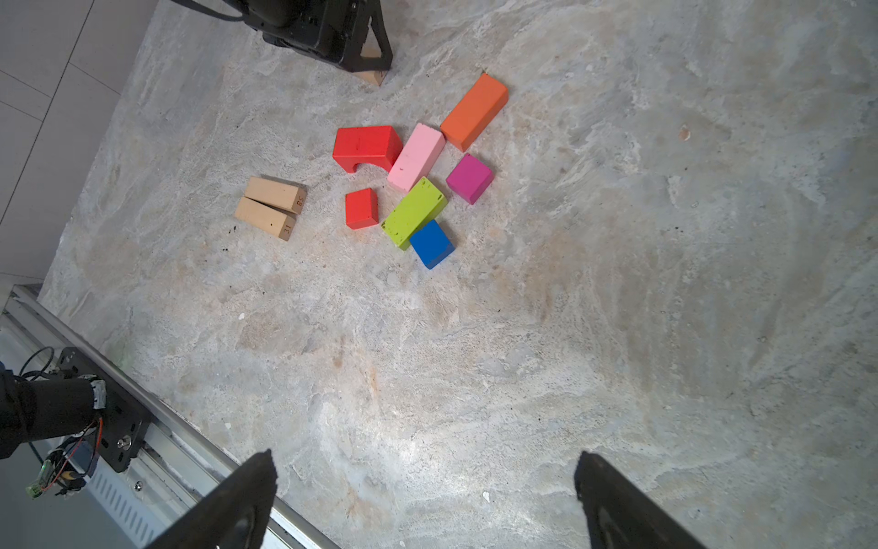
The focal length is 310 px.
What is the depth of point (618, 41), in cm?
26.4
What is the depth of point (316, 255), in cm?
33.3
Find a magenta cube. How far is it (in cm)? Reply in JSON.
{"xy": [471, 178], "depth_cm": 27.3}
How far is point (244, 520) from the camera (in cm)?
7.7
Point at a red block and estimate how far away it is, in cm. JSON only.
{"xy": [373, 145], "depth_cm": 29.6}
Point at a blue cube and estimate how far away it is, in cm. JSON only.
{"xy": [431, 243], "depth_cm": 27.6}
